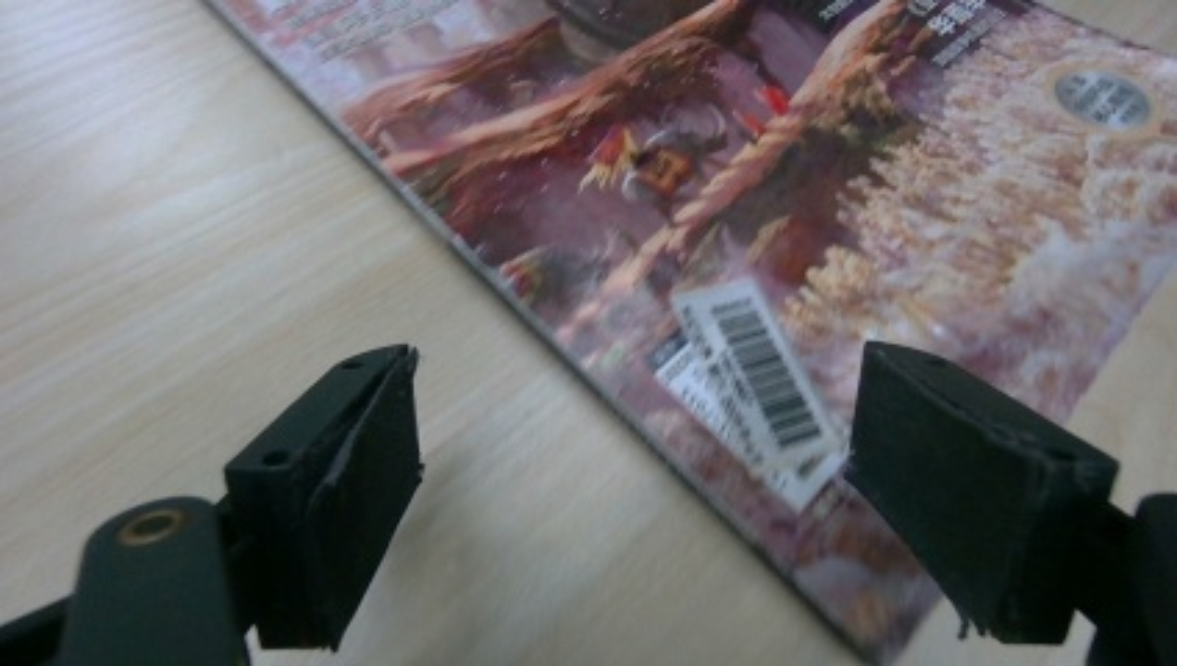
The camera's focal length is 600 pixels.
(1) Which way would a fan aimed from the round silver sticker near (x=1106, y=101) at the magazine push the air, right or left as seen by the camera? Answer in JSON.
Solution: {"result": "left"}
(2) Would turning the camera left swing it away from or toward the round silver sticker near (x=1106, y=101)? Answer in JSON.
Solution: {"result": "away from"}
